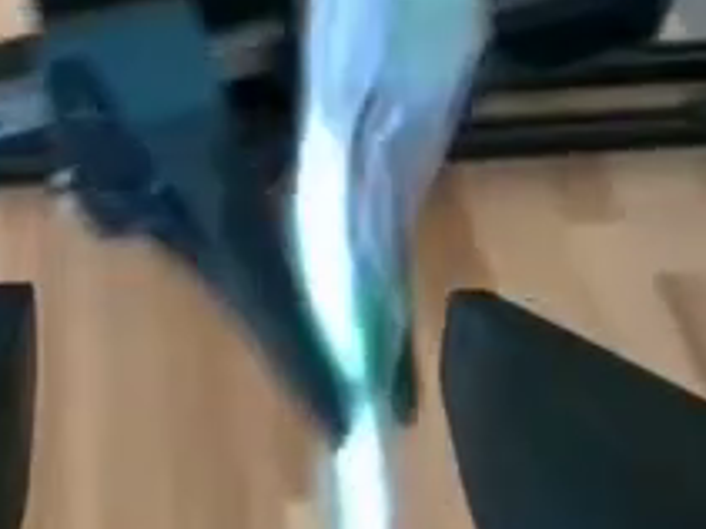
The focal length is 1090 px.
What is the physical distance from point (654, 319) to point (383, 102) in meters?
0.472

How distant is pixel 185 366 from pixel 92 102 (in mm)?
387

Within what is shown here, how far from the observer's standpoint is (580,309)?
616mm

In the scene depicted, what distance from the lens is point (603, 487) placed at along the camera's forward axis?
81mm

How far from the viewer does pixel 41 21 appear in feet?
0.590

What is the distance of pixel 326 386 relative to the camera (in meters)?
0.165

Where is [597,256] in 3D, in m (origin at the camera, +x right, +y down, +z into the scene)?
(0.132, -0.007, 0.641)

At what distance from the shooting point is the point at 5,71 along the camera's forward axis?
200 mm

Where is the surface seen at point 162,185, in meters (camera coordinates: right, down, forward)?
(-0.035, -0.015, 0.197)

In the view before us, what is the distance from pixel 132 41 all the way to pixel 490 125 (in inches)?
20.07

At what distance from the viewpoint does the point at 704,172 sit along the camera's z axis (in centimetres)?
68.9

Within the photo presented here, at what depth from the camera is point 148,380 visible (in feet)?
1.812

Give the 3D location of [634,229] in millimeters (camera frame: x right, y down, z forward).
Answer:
(156, -22, 656)

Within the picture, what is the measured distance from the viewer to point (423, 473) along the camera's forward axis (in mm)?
545

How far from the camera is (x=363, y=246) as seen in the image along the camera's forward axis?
6.66 inches

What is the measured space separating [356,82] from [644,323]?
18.57 inches

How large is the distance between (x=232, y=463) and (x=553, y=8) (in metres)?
0.352
